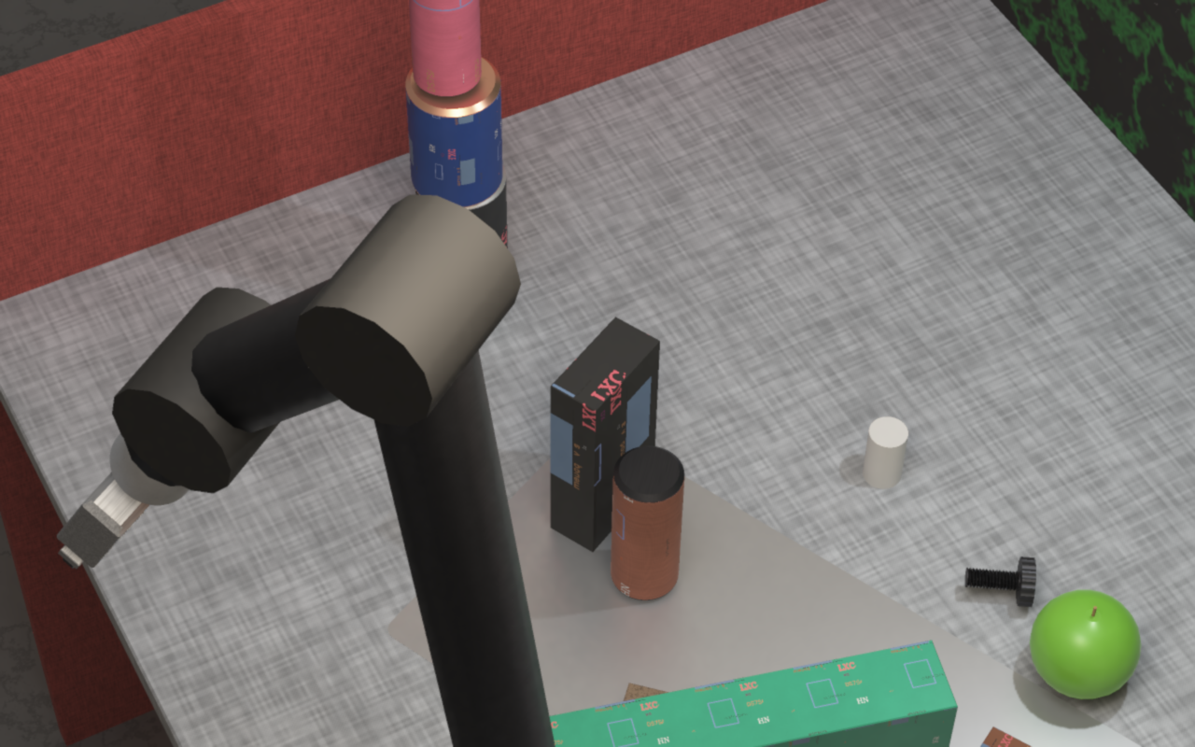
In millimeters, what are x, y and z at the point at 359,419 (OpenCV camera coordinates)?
(-194, 38, 2143)

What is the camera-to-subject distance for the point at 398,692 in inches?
77.75

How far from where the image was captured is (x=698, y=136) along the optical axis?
7.733ft

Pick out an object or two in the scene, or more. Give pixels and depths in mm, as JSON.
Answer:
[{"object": "bolt", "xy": [1007, 580], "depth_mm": 2019}, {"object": "can", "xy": [456, 140], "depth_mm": 2033}]

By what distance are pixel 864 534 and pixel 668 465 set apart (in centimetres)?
21.2

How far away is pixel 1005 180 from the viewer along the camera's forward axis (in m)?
2.326

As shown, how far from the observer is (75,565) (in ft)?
5.011

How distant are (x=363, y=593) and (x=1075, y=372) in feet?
2.045

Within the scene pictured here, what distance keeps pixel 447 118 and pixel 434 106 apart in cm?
1.3

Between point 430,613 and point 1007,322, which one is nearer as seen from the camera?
point 430,613

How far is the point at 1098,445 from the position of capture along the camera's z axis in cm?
213.5

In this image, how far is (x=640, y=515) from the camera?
1.943 meters

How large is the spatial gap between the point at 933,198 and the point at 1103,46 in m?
0.205

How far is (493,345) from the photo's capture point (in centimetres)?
219.6

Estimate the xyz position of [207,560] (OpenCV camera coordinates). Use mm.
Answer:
(-305, 146, 2051)

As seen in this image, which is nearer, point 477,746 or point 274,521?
point 477,746

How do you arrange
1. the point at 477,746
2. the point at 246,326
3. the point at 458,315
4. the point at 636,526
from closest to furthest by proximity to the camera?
the point at 458,315 → the point at 246,326 → the point at 477,746 → the point at 636,526

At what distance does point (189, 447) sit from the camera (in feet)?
4.546
